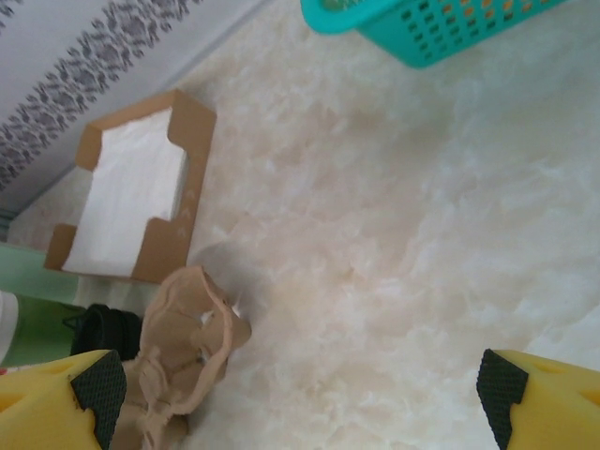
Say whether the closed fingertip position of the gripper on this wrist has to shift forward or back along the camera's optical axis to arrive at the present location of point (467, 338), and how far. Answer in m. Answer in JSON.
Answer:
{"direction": "forward", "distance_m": 0.129}

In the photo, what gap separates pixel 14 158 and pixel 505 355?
0.812m

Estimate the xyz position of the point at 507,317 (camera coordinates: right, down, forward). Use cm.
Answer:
(12.1, 5.2, 21.4)

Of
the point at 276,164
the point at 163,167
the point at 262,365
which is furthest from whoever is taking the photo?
the point at 163,167

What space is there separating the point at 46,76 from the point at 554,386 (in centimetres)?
65.5

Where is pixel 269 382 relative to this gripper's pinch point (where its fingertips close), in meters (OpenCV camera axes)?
(-0.025, 0.088, 0.203)

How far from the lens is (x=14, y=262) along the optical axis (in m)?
0.473

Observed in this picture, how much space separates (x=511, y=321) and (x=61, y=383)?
22.1 centimetres

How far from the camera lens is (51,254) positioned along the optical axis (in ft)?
1.537

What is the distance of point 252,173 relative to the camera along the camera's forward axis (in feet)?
1.219

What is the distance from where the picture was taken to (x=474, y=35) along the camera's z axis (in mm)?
254

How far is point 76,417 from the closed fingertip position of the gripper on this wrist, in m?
0.051

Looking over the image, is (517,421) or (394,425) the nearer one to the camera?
(517,421)

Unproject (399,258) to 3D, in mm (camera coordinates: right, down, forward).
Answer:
(71, 21, 261)

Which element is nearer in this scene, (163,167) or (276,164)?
(276,164)

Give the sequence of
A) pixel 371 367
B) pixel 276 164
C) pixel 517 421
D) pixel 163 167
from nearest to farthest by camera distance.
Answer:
pixel 517 421 < pixel 371 367 < pixel 276 164 < pixel 163 167

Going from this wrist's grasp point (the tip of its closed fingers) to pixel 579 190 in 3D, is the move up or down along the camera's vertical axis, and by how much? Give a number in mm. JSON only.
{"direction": "up", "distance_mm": 57}

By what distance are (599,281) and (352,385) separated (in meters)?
0.160

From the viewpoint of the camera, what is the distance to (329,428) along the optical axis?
0.843 ft

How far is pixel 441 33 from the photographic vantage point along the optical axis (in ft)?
0.802

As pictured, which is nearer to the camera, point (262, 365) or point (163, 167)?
point (262, 365)

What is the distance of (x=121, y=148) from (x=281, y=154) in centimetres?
24.8

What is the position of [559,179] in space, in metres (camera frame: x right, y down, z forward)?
(0.154, -0.029, 0.217)

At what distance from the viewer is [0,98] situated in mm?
539

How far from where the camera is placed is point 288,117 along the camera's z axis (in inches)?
14.33

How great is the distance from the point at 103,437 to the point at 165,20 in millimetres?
519

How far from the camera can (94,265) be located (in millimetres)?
436
